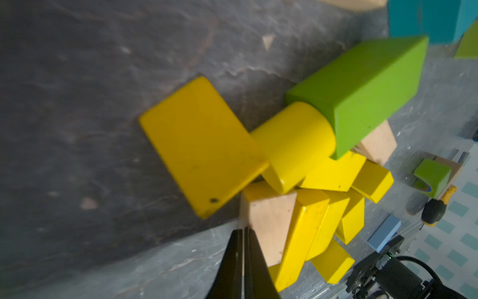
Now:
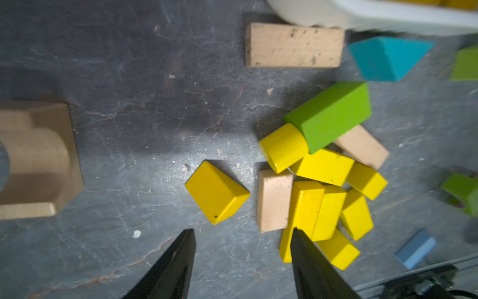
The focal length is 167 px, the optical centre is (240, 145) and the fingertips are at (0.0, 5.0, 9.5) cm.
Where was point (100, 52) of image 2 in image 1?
out of view
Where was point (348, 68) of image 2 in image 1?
[378, 20]
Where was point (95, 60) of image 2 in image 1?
out of view
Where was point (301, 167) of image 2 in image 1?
[308, 176]
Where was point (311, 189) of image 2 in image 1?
[315, 203]
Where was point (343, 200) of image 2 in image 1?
[345, 207]
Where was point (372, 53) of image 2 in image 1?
out of view
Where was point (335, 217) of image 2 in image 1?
[334, 227]
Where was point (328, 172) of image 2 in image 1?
[337, 177]
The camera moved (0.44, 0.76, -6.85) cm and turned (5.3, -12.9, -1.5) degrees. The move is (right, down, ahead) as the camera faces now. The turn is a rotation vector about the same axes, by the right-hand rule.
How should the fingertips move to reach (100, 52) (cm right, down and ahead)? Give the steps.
Match in image 1: out of view, so can't triangulate
Estimated depth ≈ 10.3 cm
Right of the camera ≈ -8.7 cm
Down from the camera ≈ -5.4 cm
Offset = (right, down, depth) - fingertips = (-8.7, -5.4, 10.3) - (0.0, 5.0, 9.5) = (-8.7, -10.4, 0.8) cm
Is that point where the fingertips would close? no
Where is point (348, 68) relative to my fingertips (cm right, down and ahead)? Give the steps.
Match in image 1: (378, 20)
Lens distortion: small
Without the rotation = (378, 20) rotated by (-5.3, 12.9, 1.5) degrees = (447, 20)
Parallax in x = 447 - 348 = 99 px
Pixels from centre = 447 - 240 = 207 px
Depth = (focal length * move right - pixels from centre * move ahead) / parallax = (167 * 0.44 - 207 * (-6.85)) / 99 = (73.48 - (-1417.95)) / 99 = 1491.43 / 99 = 15.1 cm
Right of the camera ≈ 9.7 cm
Down from the camera ≈ -6.5 cm
Offset = (right, down, depth) - fingertips = (9.7, -6.5, 15.1) - (0.0, 5.0, 9.5) = (9.7, -11.5, 5.6) cm
Is that point where the fingertips would close? no
